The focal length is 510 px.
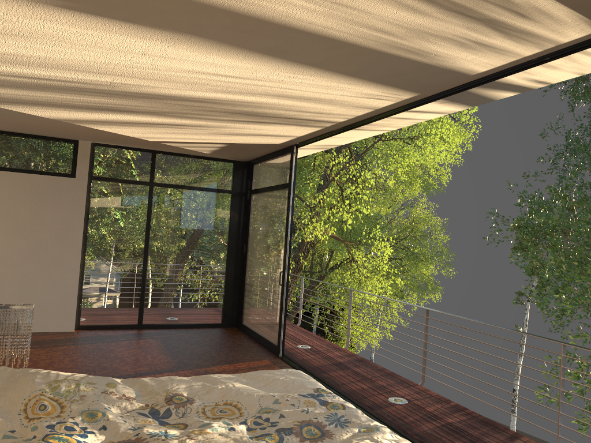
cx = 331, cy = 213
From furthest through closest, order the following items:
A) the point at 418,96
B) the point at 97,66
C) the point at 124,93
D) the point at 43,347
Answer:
1. the point at 43,347
2. the point at 418,96
3. the point at 124,93
4. the point at 97,66

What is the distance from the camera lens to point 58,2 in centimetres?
163

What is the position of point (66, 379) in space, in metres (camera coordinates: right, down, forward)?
(-1.22, 0.77, 2.36)

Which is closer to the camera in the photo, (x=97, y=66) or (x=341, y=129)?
(x=97, y=66)

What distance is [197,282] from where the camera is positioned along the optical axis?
290 inches

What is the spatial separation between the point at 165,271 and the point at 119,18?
5805mm

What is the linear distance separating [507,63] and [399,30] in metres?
0.99

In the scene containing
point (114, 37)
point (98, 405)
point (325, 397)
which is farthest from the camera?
point (325, 397)

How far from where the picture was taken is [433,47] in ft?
8.00

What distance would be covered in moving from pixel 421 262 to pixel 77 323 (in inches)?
469

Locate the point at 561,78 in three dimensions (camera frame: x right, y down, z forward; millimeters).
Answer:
(1569, -922, 3477)

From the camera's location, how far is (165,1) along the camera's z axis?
169cm

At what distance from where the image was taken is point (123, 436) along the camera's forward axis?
6.56 feet

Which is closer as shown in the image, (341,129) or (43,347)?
(341,129)

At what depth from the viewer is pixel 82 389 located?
2.30 metres

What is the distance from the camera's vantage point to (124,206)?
274 inches

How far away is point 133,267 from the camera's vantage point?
7.00 meters

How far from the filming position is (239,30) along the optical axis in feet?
6.60

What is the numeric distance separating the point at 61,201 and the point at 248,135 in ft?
10.2

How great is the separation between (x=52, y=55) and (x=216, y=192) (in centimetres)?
539

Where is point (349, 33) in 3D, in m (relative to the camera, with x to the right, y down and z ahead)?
(0.08, -0.76, 2.14)

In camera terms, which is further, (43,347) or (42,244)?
(42,244)

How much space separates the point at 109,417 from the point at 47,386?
367 millimetres
